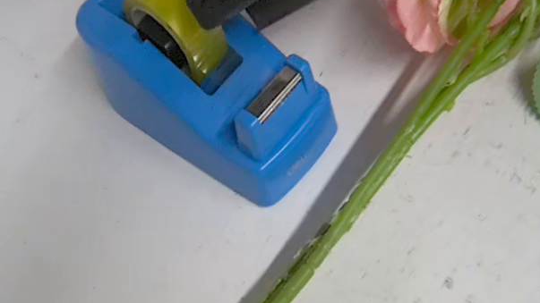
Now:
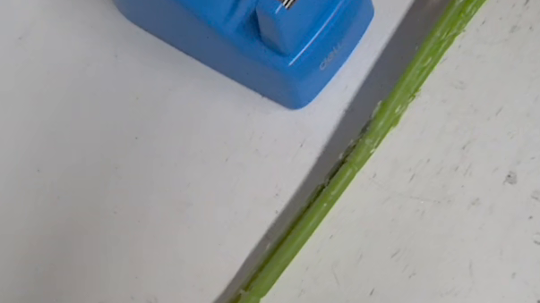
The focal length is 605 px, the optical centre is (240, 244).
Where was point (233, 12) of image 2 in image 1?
[214, 119]
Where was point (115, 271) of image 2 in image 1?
out of view
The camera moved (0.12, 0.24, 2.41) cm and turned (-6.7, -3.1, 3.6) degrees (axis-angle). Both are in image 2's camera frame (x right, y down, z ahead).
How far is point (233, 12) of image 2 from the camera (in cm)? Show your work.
Match in image 1: (214, 119)
Lens distortion: small, but non-square pixels can throw off triangulation
Depth ≈ 22.0 cm
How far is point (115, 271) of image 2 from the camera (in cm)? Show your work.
Match in image 1: out of view, so can't triangulate
Depth ≈ 23.9 cm
